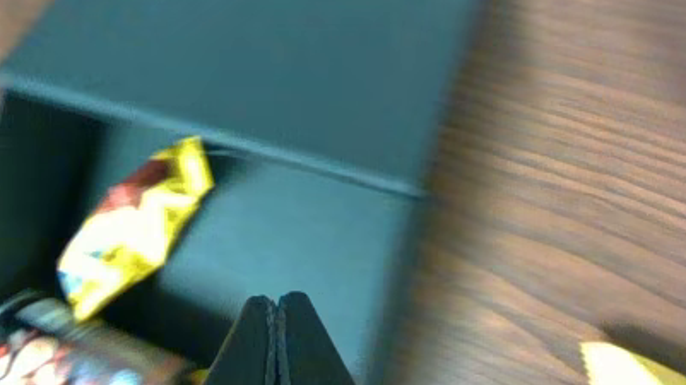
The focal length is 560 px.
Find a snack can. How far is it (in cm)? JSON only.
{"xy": [59, 382], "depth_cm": 24.5}
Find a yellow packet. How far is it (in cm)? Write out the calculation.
Pixel: (120, 247)
Endpoints: (102, 201), (168, 253)
Size in the image = √((168 − 102)² + (253 − 201)²) = 84 px
True size ≈ 4.3 cm
Distance = focal length × true size / size in the image = 560 × 4.3 / 84 = 28.7 cm
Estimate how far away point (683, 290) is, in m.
0.227
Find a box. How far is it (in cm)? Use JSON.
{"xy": [257, 23], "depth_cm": 23.9}
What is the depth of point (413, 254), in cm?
26.4
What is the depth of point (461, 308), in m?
0.256
